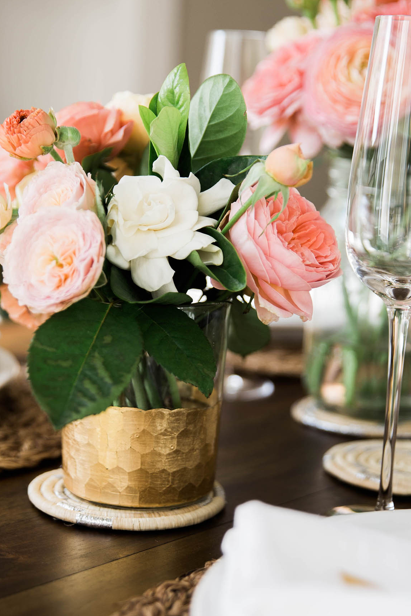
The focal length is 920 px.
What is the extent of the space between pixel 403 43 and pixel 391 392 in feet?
0.81

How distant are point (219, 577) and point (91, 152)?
1.16 feet

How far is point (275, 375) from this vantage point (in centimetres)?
114

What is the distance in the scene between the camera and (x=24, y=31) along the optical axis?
102 inches

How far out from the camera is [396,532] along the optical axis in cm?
53

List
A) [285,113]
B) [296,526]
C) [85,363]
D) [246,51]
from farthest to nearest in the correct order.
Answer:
[246,51], [285,113], [85,363], [296,526]

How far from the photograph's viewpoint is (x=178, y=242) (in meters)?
0.59

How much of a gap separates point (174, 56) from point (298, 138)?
181cm

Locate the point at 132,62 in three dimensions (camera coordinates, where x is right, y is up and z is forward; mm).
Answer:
(-203, 678, 2590)

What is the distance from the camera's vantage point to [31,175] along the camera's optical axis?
648mm

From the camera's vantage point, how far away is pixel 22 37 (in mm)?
2587

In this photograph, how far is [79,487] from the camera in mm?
655

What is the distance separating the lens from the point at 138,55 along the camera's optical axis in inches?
101

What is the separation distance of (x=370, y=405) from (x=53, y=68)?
1.96 metres

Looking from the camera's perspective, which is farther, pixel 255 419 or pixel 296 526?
pixel 255 419

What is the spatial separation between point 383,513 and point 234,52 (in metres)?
0.86

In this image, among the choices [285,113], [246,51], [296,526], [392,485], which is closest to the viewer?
[296,526]

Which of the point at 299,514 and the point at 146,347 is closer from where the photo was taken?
the point at 299,514

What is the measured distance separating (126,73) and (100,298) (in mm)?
2100

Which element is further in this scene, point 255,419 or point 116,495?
point 255,419

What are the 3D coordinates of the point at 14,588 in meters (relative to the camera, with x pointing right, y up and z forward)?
(-0.11, -0.16, 0.53)

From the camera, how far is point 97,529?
0.63 metres

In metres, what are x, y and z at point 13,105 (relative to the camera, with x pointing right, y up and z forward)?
(-0.55, 0.57, 2.65)
